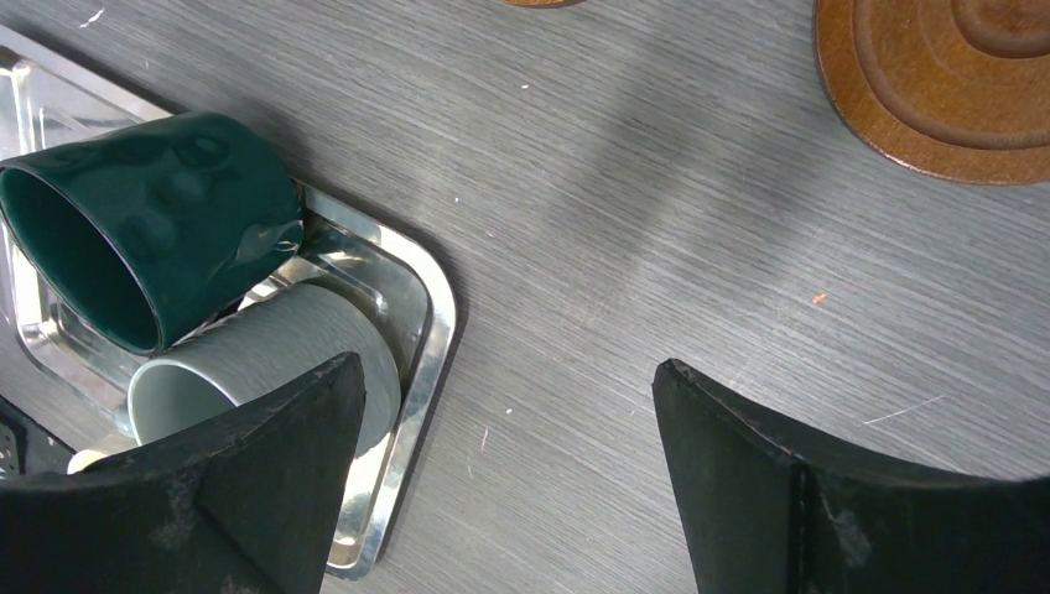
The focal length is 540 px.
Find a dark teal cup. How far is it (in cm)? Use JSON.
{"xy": [155, 210], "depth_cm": 21.0}
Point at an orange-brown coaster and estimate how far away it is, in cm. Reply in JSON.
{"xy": [935, 64], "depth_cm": 15.7}
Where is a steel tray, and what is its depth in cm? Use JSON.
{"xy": [63, 105], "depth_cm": 31.9}
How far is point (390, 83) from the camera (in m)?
0.235
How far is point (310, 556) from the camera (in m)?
0.111
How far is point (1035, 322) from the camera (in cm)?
17.6
